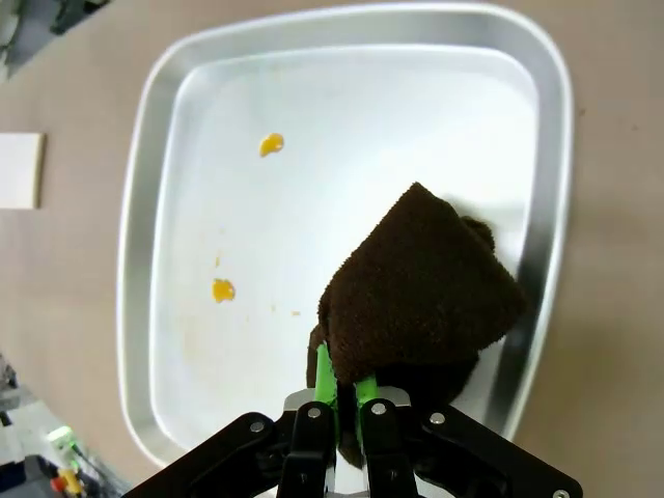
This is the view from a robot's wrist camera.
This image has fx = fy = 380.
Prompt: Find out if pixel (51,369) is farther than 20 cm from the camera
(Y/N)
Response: Y

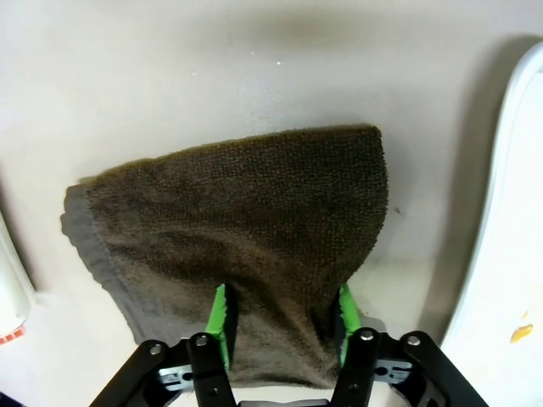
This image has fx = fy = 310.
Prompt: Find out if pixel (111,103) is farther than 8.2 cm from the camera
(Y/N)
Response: Y

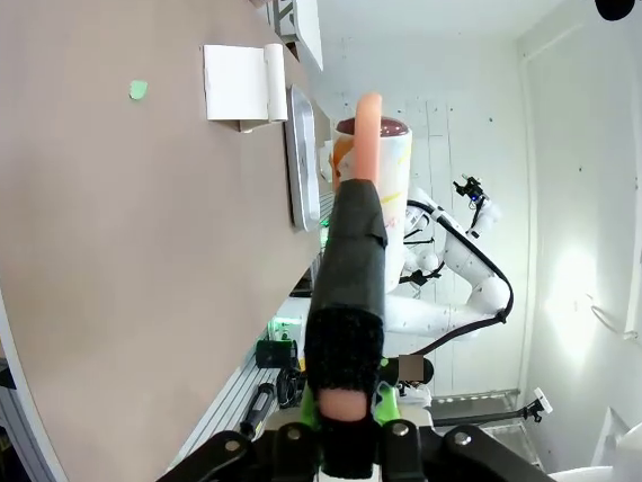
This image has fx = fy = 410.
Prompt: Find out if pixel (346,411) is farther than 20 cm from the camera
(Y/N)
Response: N

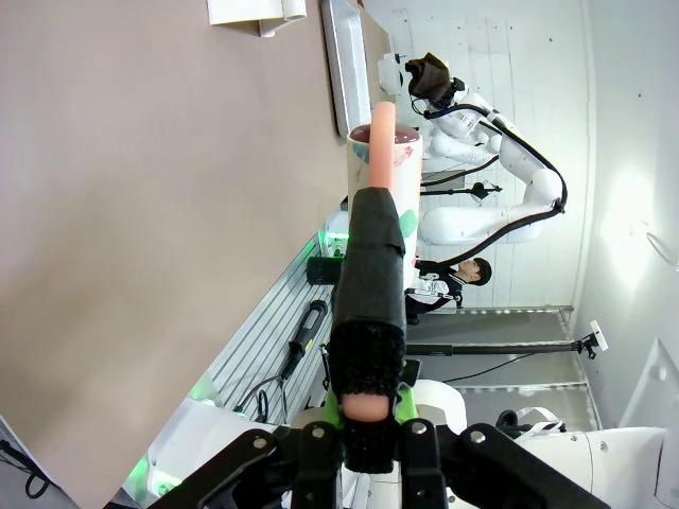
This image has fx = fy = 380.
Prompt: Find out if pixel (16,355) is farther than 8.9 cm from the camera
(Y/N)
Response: Y

